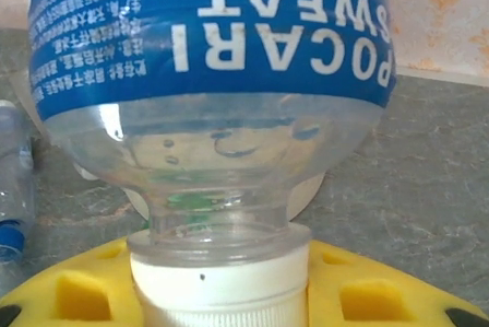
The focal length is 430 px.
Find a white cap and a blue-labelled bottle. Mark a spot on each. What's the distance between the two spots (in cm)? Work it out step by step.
White cap: at (230, 314), depth: about 6.1 cm
Blue-labelled bottle: at (213, 57), depth: about 5.8 cm
Gap across the image: about 3.7 cm
Depth gap = 6.1 - 5.8 = 0.3 cm
Total distance = sqrt(gap across the image^2 + depth gap^2) = sqrt(3.7^2 + 0.3^2) = 3.7 cm
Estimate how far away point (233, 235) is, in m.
0.07
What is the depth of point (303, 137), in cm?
6.6
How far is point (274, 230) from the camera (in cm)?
7.0
